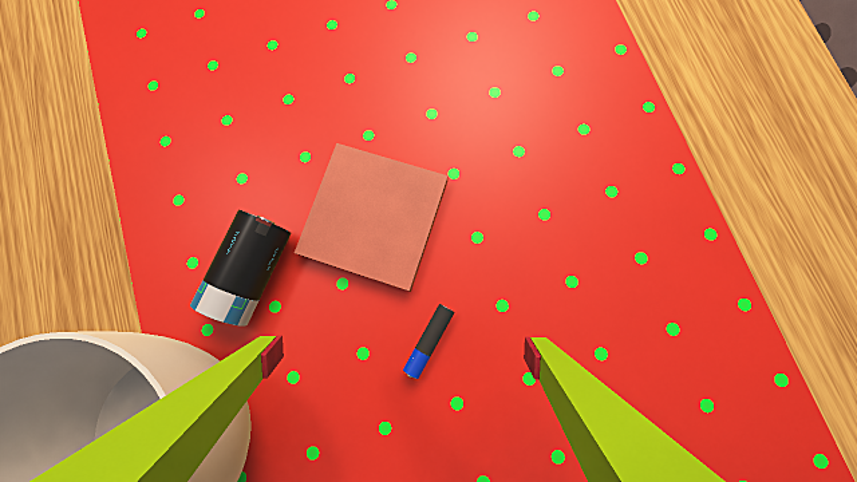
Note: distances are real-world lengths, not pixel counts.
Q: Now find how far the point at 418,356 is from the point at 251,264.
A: around 10.8 cm
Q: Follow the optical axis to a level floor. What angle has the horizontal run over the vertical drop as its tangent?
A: around 11 degrees
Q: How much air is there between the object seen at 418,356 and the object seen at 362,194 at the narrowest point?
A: around 1.9 cm
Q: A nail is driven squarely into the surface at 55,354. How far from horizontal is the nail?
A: around 3 degrees
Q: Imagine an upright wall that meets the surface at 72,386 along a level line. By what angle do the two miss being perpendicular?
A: around 76 degrees
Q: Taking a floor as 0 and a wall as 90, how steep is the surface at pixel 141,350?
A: around 89 degrees
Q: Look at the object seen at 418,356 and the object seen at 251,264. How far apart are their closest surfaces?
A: around 9.5 cm
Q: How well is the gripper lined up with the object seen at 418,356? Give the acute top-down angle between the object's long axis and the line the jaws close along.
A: around 61 degrees
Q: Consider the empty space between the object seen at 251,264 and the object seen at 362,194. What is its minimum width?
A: around 0.6 cm
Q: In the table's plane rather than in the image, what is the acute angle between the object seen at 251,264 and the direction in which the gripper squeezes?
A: around 67 degrees
